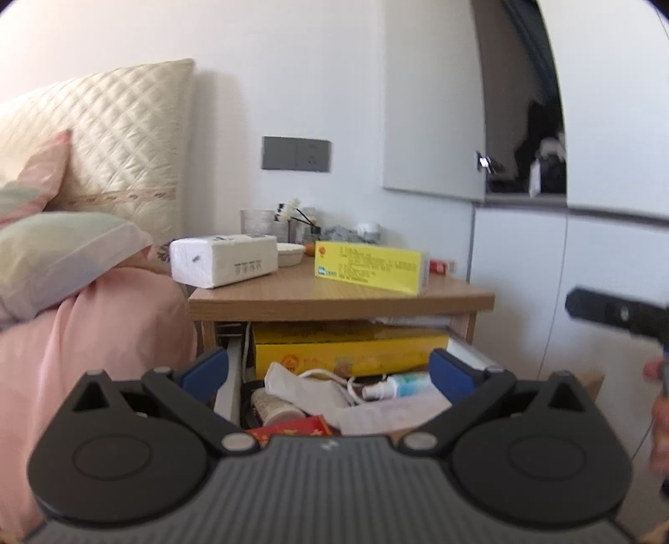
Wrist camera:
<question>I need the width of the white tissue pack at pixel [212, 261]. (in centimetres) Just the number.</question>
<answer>6.0</answer>
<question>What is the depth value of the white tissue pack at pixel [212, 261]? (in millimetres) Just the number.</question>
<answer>348</answer>
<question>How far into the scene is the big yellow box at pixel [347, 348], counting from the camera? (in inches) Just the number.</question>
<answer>14.9</answer>
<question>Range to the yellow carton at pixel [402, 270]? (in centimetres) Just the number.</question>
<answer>38.2</answer>
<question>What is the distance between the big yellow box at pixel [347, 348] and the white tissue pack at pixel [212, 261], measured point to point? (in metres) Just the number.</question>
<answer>0.195</answer>
